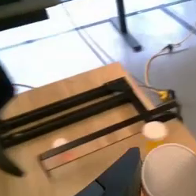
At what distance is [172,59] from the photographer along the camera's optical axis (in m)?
2.174

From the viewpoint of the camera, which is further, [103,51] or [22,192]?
[103,51]

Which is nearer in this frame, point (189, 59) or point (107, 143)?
point (107, 143)

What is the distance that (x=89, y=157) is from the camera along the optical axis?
351 millimetres

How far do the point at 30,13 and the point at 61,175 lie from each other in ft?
2.074

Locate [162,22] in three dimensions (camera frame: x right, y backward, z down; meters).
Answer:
(0.684, -2.679, -0.802)

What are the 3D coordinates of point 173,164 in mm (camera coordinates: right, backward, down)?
(29, -93, 25)

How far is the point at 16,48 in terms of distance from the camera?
274.5 cm

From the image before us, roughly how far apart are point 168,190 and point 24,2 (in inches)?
34.52

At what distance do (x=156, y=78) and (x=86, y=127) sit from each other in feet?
4.964

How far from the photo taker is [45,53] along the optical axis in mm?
2569

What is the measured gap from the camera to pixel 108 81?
2.221 feet

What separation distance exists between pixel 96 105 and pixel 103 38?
2097 millimetres

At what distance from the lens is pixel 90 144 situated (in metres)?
0.367

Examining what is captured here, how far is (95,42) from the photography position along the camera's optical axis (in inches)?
102.42

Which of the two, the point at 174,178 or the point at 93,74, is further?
the point at 93,74

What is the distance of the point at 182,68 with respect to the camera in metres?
2.059

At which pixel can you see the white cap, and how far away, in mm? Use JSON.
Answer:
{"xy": [170, 177], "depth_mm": 90}
